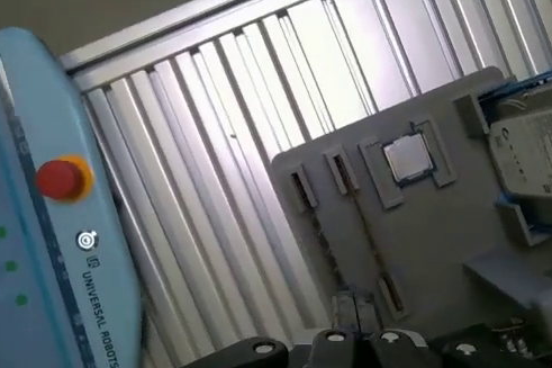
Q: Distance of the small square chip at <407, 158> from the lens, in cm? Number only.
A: 35.8
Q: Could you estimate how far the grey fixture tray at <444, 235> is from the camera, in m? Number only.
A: 0.373
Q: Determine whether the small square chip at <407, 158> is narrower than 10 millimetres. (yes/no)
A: No
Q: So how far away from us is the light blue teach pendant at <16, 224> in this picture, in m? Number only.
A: 0.343
